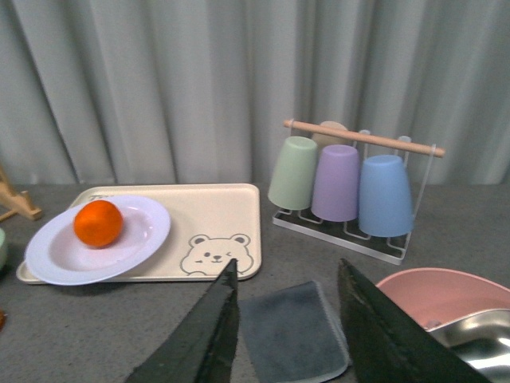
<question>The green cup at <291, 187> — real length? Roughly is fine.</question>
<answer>I make the green cup at <291, 187> about 12 cm.</answer>
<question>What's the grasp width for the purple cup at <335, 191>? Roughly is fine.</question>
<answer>I'd say 7 cm.</answer>
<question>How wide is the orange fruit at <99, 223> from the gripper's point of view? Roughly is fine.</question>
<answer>8 cm or so.</answer>
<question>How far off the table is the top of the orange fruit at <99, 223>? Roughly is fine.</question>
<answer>Its top is 8 cm up.</answer>
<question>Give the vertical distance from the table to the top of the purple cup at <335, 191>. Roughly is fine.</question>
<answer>Its top is 17 cm up.</answer>
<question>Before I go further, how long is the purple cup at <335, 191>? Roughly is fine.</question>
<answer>I'd guess 12 cm.</answer>
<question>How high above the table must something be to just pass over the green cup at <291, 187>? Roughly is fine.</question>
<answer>Its top is 17 cm up.</answer>
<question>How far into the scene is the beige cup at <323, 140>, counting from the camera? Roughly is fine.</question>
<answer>I'd say 54 cm.</answer>
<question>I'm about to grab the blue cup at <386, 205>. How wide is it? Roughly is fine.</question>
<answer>Maybe 7 cm.</answer>
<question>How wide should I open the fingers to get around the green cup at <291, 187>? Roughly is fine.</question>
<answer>About 7 cm, judging by the image.</answer>
